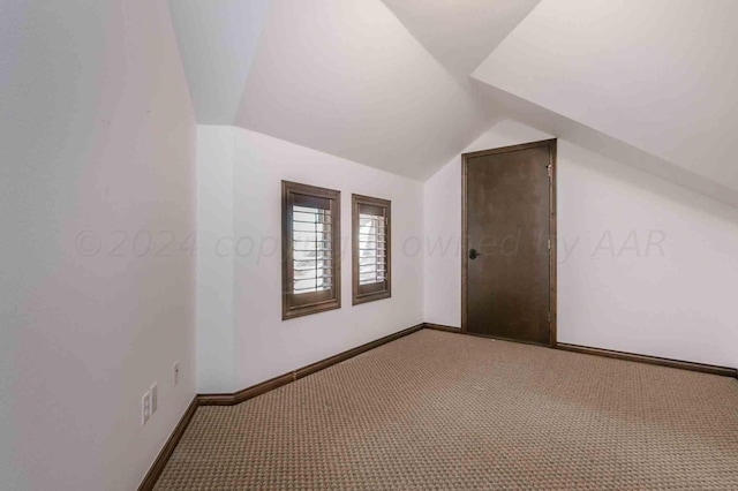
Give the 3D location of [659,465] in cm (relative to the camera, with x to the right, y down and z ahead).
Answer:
(133, 101, 159)

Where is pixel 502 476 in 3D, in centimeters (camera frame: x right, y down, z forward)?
(58, 101, 151)

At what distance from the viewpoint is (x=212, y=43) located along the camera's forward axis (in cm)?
173

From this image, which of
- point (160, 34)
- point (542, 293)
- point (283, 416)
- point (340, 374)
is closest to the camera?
point (160, 34)

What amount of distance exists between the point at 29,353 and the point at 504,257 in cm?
356

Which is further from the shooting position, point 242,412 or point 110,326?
point 242,412

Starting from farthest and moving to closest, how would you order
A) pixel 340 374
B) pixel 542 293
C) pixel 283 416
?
pixel 542 293 > pixel 340 374 > pixel 283 416

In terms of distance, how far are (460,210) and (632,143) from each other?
1.70 metres

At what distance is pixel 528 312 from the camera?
137 inches

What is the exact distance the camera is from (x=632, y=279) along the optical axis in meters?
3.02

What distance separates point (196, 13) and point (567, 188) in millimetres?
3216

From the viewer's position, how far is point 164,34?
5.16 feet

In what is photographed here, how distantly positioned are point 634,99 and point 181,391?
3173 millimetres

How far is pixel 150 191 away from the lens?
151 cm

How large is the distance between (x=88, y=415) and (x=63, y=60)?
1027 millimetres

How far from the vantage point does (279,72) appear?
1926 mm

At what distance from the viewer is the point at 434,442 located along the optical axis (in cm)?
176

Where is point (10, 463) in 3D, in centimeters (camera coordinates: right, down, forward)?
(-78, 48, 75)

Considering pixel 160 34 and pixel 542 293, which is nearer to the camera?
pixel 160 34

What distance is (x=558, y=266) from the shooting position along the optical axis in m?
3.34

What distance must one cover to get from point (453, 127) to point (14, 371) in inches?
132

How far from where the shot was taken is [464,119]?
328 cm
